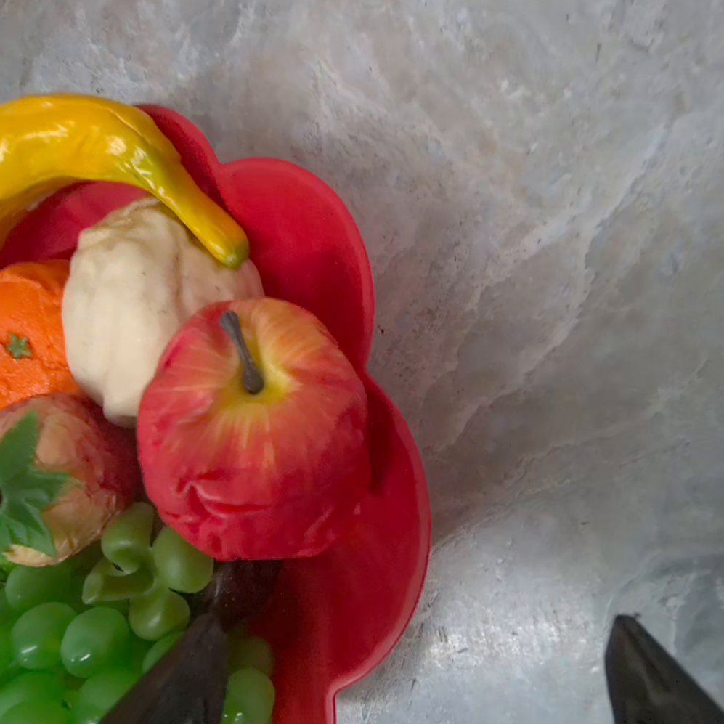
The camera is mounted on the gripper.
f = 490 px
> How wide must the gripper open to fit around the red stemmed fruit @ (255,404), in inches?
2.2 inches
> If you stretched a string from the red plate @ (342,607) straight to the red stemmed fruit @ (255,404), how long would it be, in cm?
7.2 centimetres
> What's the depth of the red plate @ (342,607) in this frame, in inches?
6.0 inches
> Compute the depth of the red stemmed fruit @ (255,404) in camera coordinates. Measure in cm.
12.2 centimetres
